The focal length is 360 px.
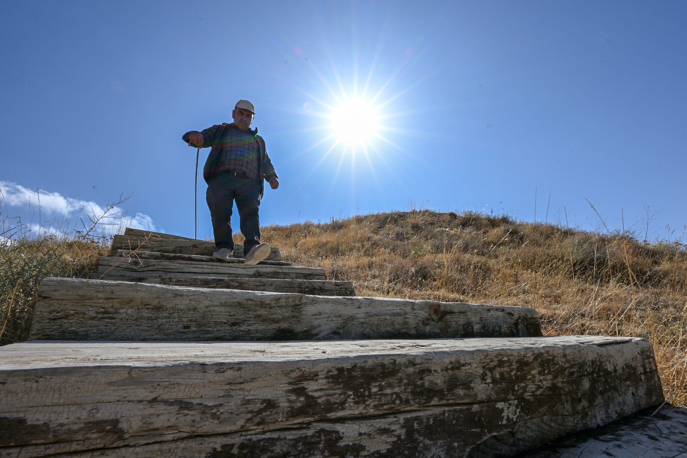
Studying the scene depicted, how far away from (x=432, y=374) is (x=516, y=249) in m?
6.68

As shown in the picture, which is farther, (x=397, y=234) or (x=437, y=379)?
(x=397, y=234)

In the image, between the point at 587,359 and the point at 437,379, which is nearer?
the point at 437,379

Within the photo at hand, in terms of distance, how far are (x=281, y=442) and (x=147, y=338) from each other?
78cm

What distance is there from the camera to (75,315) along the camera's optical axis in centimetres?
128

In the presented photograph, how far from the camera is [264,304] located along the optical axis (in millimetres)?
1467

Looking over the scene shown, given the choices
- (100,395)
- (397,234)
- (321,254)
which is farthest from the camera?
(397,234)

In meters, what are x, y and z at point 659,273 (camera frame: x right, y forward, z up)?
(5.35, 5.98, -0.75)

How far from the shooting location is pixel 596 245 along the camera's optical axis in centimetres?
648

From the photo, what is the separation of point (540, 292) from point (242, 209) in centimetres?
362

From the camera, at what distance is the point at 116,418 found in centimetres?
70

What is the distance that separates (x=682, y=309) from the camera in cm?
388

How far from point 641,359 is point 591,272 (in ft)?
17.1

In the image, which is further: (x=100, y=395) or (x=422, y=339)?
(x=422, y=339)

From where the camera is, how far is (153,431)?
2.35ft

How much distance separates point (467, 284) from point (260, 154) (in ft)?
10.1

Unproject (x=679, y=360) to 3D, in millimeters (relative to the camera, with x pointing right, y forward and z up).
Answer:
(2157, 2253, -849)

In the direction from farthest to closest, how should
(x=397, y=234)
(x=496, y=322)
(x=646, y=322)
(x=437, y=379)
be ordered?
(x=397, y=234) > (x=646, y=322) > (x=496, y=322) > (x=437, y=379)

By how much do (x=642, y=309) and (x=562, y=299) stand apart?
87cm

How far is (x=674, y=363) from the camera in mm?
2278

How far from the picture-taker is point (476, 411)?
1.03 metres

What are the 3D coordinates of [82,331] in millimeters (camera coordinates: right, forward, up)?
(-935, 1278, -370)

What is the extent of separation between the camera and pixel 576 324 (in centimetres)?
331
